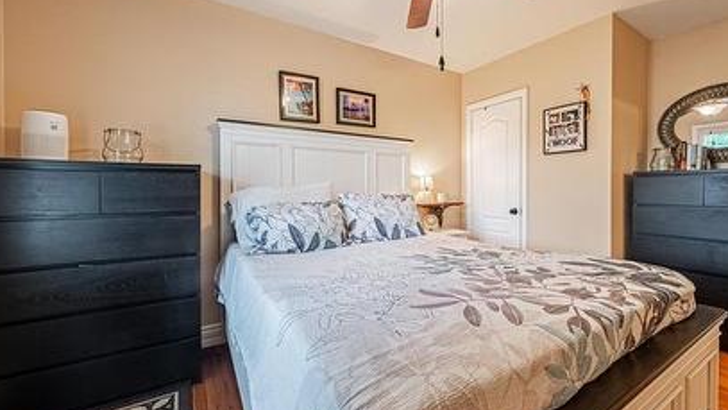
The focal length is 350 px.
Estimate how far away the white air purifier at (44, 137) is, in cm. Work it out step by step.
Edges: (44, 110), (44, 158)
Physical span ≈ 24.2 cm
Apparent span = 158 − 110 = 48 px
Depth = focal length × physical span / apparent span = 350 × 24.2 / 48 = 176.5 cm
